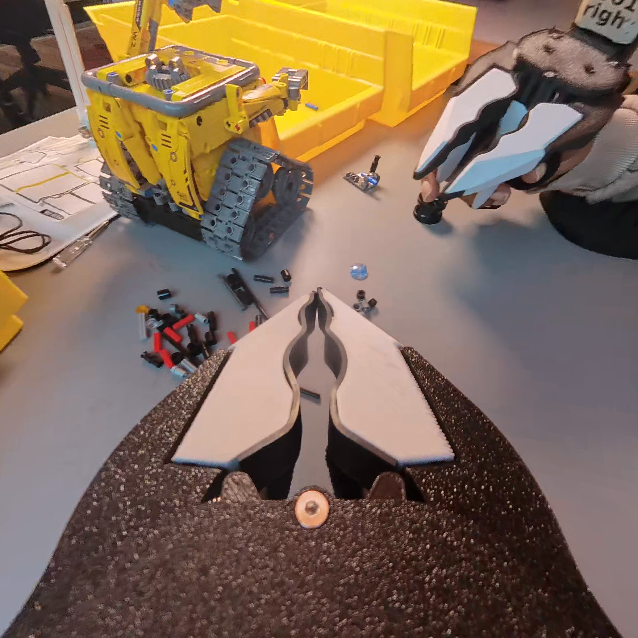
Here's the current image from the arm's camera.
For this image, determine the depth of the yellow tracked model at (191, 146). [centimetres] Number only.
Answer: 19.5
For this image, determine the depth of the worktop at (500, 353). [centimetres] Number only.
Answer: 22.1
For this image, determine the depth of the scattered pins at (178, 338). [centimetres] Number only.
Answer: 21.3
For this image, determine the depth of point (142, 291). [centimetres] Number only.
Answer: 24.1
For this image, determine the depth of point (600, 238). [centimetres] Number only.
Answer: 28.7
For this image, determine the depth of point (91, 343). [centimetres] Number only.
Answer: 21.2
